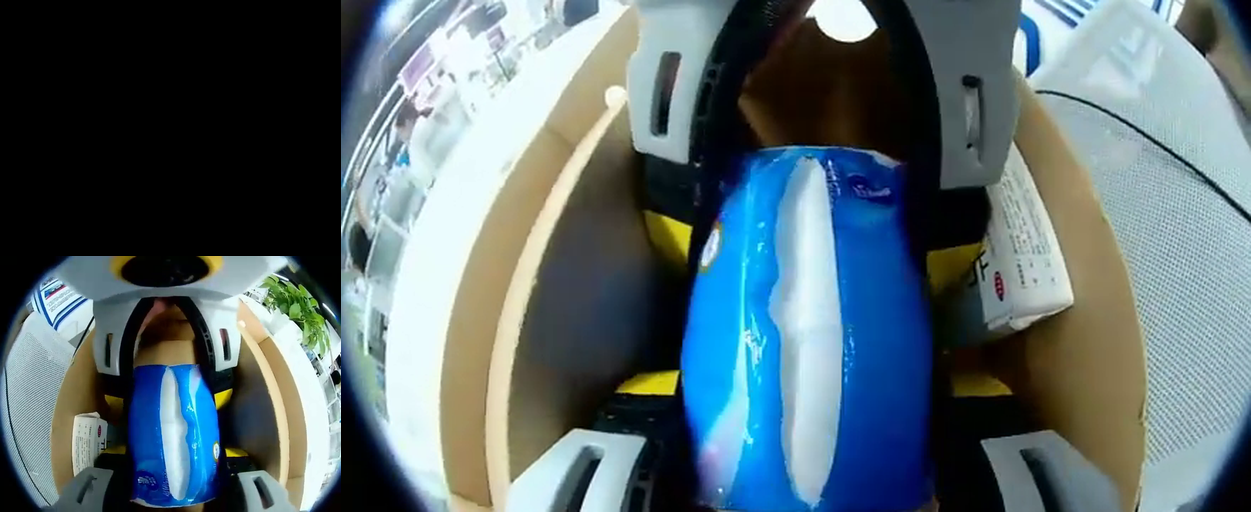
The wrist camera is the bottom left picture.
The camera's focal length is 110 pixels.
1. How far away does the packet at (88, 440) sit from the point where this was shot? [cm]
Somewhere near 6.3 cm.
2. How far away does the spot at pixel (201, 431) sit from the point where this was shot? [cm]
Somewhere near 7.5 cm.
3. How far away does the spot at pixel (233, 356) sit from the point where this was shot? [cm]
Somewhere near 7.8 cm.
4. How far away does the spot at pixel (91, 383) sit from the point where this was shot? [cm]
Somewhere near 10.1 cm.
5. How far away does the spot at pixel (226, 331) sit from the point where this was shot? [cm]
Somewhere near 6.6 cm.
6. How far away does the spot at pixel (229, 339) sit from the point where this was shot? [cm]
Somewhere near 6.9 cm.
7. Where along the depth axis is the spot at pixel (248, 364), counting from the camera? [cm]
Somewhere near 7.4 cm.
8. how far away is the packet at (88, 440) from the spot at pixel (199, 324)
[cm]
Around 12.0 cm, point to point.
